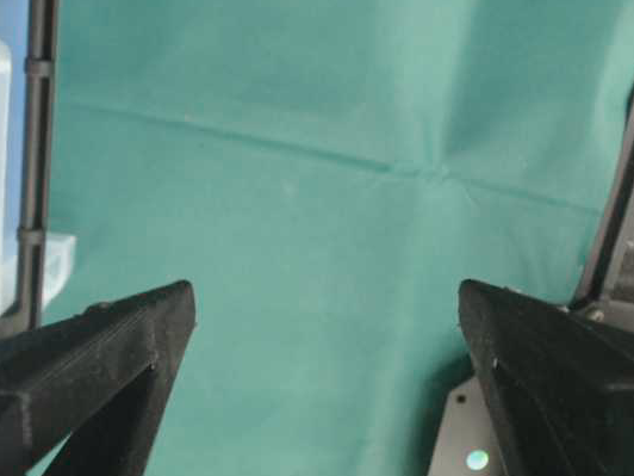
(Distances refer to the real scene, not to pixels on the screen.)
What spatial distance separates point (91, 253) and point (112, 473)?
285 millimetres

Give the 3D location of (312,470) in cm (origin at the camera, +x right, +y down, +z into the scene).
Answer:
(-0.2, 13.0, 42.8)

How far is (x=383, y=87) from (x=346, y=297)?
4.25 inches

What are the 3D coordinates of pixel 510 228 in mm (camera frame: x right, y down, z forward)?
(98, -5, 392)

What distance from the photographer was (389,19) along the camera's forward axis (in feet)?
1.192

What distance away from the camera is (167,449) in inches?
16.63

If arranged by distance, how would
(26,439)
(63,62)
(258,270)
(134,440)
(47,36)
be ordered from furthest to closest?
(258,270) > (63,62) > (47,36) > (134,440) > (26,439)

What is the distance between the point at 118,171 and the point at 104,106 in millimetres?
31

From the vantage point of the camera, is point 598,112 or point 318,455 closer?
point 598,112

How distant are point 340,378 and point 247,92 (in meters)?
0.157

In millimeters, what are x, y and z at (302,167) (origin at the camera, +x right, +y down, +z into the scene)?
(-7, -35, 382)

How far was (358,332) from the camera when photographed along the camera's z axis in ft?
1.333

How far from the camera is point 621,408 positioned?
0.083m

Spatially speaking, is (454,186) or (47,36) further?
(454,186)

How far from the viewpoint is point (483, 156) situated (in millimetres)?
382

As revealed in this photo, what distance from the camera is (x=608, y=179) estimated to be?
0.384 meters

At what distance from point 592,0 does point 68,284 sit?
0.951ft

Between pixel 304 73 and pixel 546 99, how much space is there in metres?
0.117

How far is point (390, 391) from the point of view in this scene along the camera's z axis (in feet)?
1.364

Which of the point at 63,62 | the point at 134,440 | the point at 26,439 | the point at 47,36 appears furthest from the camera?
the point at 63,62

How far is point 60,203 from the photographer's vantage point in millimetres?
384

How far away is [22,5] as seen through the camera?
253 millimetres

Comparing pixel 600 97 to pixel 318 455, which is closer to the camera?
pixel 600 97
